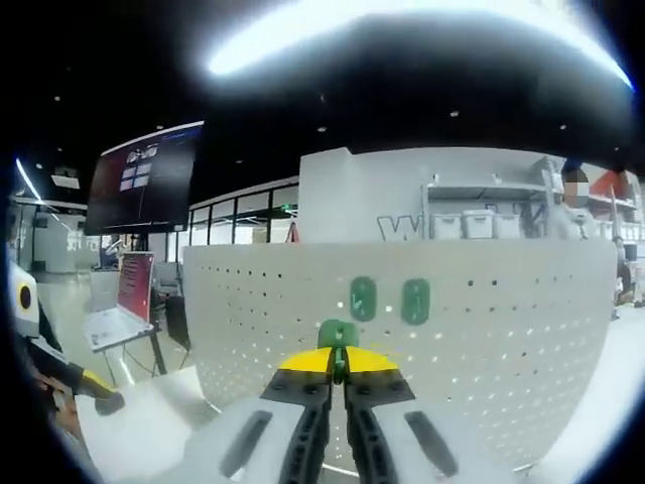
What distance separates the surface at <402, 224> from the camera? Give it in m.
Close to 2.580 meters.
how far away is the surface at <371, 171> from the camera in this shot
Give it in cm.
About 275.4 centimeters from the camera.
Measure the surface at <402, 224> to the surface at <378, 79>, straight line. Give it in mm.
About 1740 millimeters apart.
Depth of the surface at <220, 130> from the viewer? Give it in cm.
Estimated at 230.9 centimeters.
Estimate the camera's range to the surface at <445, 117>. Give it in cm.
I'd say 191.1 centimeters.
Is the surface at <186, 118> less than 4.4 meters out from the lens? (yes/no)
yes
